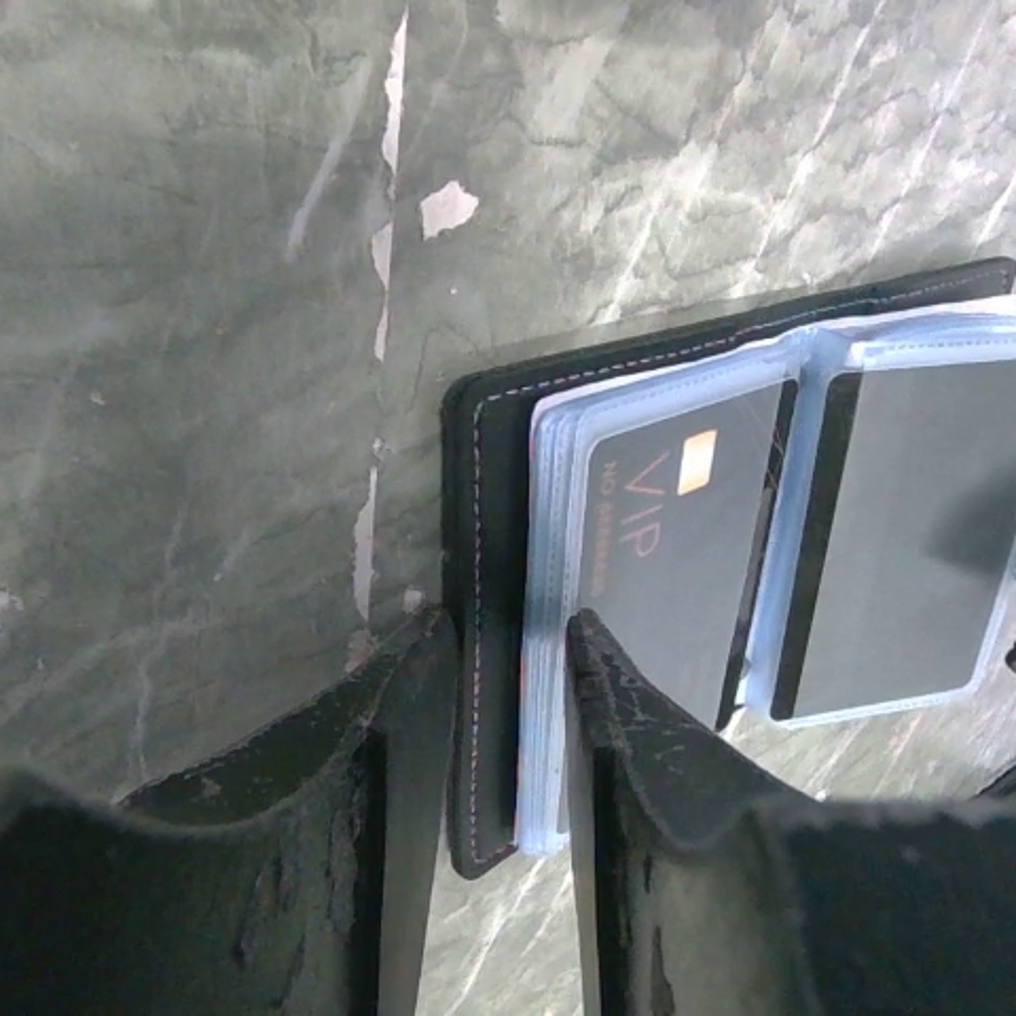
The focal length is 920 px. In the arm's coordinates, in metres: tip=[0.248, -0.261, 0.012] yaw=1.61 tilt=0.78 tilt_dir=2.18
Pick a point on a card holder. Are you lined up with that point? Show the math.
Card holder: at (487, 411)
Where the gripper would land if lowered vertically: (498, 615)
Gap right in the image ≈ -0.001 m
Gap up in the image ≈ 0.036 m
Image right, in the arm's axes = (cos(yaw), sin(yaw)) = (cos(1.61), sin(1.61)) = (-0.039, 0.999)
Image up, in the arm's axes = (-sin(yaw), cos(yaw)) = (-0.999, -0.039)
Move = gap right × image right + gap up × image up = -0.001 × (-0.039, 0.999) + 0.036 × (-0.999, -0.039) = (-0.036, -0.002) m
Goal = tip + move = (0.248, -0.261) + (-0.036, -0.002) = (0.212, -0.263) m
Length of the move = √((-0.036)² + (-0.002)²) = 0.036 m
Lined up (within 0.02 m)? 0.036 ≥ 0.02, so no
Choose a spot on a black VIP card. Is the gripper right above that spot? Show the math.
Black VIP card: at (680, 485)
Where the gripper would land if lowered vertically: (498, 615)
Gap right in the image ≈ 0.036 m
Gap up in the image ≈ 0.016 m
Image right, in the arm's axes = (cos(yaw), sin(yaw)) = (cos(1.61), sin(1.61)) = (-0.039, 0.999)
Image up, in the arm's axes = (-sin(yaw), cos(yaw)) = (-0.999, -0.039)
Move = gap right × image right + gap up × image up = 0.036 × (-0.039, 0.999) + 0.016 × (-0.999, -0.039) = (-0.017, 0.035) m
Goal = tip + move = (0.248, -0.261) + (-0.017, 0.035) = (0.231, -0.226) m
Length of the move = √((-0.017)² + 0.035²) = 0.039 m
Lined up (within 0.02 m)? 0.039 ≥ 0.02, so no
